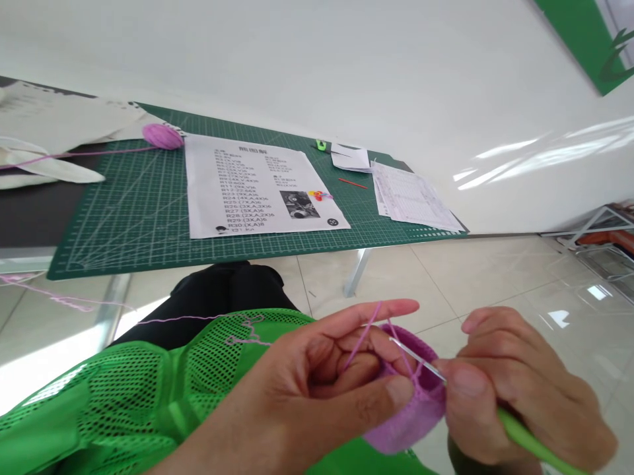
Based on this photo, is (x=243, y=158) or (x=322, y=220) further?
(x=243, y=158)

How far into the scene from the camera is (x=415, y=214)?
42.4 centimetres

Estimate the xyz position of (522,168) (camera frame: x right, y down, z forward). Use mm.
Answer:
(960, -435, 785)

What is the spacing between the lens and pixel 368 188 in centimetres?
45.6

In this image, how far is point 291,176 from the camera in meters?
0.405

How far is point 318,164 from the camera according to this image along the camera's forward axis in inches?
18.37

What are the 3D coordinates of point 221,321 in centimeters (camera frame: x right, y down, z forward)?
(-15.3, 18.6, 40.1)

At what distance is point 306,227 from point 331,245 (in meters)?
0.053

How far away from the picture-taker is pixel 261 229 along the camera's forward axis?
302 millimetres

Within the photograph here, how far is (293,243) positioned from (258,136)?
0.354 metres

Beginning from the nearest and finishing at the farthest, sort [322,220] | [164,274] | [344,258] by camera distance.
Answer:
[322,220]
[164,274]
[344,258]

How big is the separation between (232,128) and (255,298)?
0.467 meters

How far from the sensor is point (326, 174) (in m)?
0.447

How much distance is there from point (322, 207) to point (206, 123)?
0.324 meters

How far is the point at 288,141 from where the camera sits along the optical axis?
0.502 meters

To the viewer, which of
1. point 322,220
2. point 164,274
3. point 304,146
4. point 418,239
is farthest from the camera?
point 164,274

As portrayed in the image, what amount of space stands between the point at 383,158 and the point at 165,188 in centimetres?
53.5

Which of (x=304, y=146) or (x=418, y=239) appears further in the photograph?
(x=304, y=146)

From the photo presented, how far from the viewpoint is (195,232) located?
27.7 centimetres

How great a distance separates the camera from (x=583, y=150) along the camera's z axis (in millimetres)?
721

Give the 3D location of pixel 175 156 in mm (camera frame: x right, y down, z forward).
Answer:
(-202, -161, 362)

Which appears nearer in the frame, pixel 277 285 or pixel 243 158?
pixel 243 158

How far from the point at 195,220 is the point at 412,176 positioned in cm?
55.7
